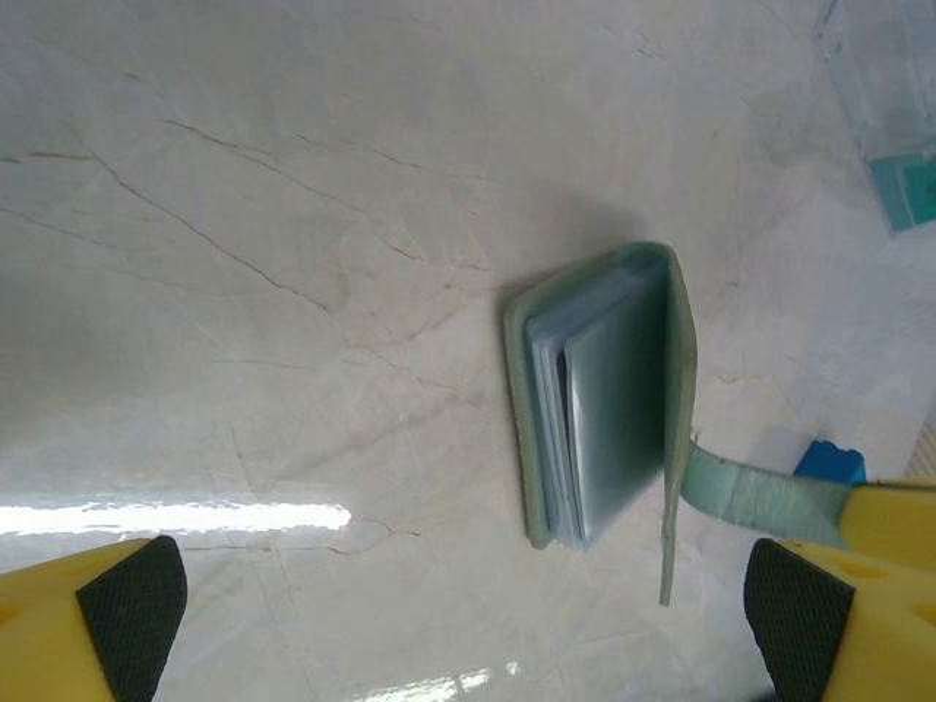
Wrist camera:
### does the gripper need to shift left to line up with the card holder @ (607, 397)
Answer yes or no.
No.

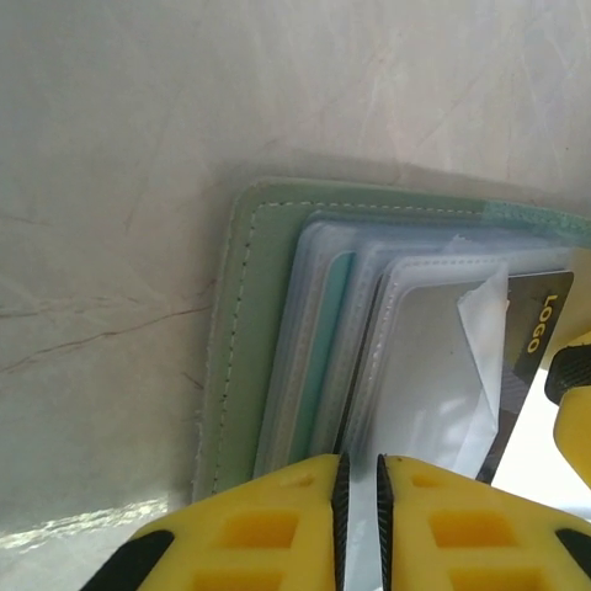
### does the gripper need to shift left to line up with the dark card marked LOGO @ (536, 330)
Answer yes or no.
No.

